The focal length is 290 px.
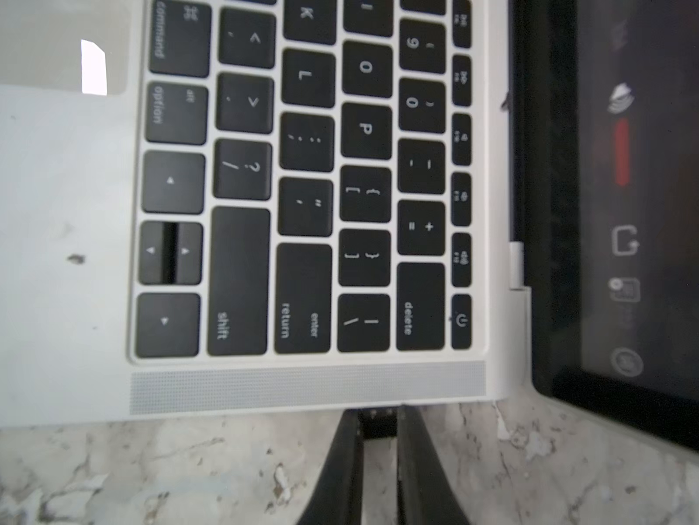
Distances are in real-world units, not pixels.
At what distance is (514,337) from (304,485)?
8.3 centimetres

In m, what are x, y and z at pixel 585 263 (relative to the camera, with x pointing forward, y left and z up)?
(0.080, -0.069, 0.000)

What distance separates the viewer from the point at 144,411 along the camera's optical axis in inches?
3.34

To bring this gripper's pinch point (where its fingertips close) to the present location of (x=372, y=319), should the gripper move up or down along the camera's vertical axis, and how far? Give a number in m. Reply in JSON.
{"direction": "up", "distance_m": 0.034}

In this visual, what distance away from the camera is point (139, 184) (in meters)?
0.088

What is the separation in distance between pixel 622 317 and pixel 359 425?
7.6 cm

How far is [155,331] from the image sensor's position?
86 millimetres

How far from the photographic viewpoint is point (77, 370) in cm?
8.4

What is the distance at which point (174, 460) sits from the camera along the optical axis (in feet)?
0.309

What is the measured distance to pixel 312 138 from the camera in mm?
92

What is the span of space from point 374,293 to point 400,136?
4.9 cm

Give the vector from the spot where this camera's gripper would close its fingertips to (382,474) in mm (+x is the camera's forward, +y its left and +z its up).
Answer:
(5, 1, -16)

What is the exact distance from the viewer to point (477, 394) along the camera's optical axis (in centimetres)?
9.4

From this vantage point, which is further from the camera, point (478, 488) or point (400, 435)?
point (478, 488)

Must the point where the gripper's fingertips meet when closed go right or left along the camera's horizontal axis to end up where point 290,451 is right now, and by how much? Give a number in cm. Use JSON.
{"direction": "left", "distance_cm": 3.2}

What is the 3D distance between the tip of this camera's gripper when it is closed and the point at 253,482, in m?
0.045

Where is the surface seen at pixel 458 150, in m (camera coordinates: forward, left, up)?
(0.097, -0.037, 0.035)

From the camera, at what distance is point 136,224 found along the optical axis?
87 mm

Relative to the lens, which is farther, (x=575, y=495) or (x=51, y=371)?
(x=575, y=495)

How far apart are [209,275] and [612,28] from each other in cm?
12.8

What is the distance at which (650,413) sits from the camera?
0.216 feet

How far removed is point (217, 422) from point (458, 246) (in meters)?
0.093

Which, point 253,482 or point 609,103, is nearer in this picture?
point 609,103

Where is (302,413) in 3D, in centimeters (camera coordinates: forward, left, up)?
(9.8, 1.5, -4.6)

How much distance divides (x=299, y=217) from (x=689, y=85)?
0.326 feet
